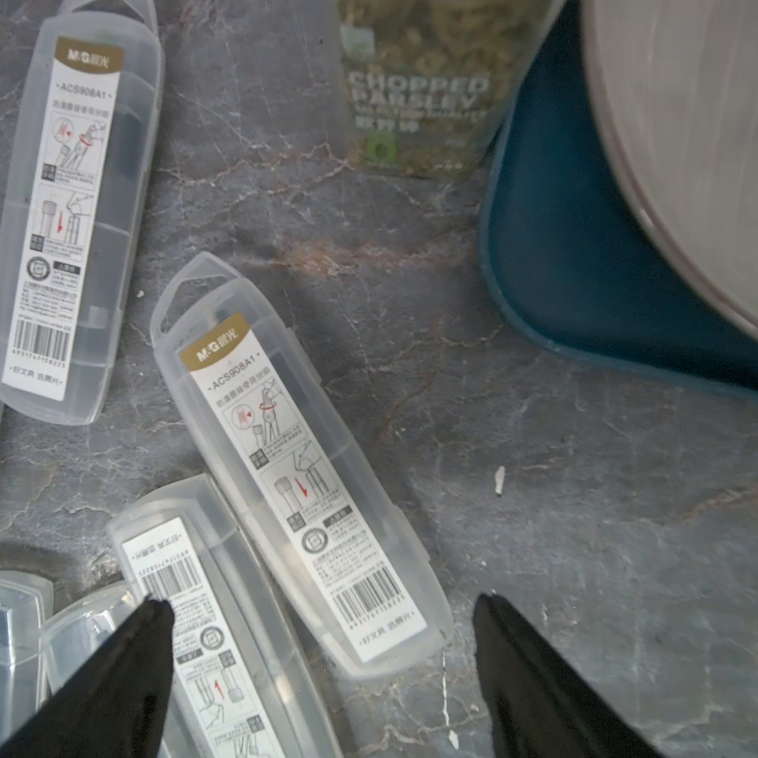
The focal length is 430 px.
- In the gripper's frame of reference, is the blue tray located at column 582, row 282 up or down from the jaws' axis, and how much in centimetres? Number only. Count down as positive.
= -5.3
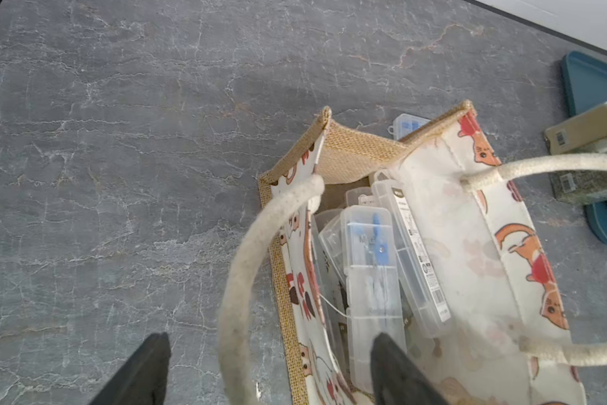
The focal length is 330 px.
- In the gripper's frame of reference, is the canvas bag located at column 505, row 358 up or down from the jaws' axis, and how much in centimetres? Number only. Count down as positive.
= +14.3
